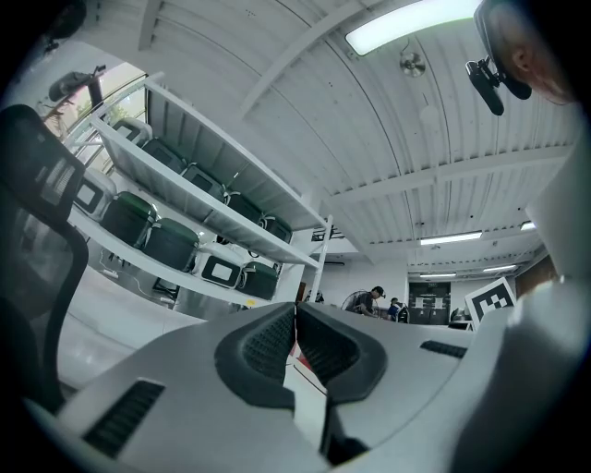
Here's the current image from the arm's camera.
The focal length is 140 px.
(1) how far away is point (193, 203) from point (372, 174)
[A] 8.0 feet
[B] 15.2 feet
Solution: A
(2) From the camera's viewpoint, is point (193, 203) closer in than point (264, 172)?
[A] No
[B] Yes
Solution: B
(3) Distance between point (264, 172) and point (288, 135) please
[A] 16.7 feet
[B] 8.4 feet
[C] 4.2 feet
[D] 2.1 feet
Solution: C
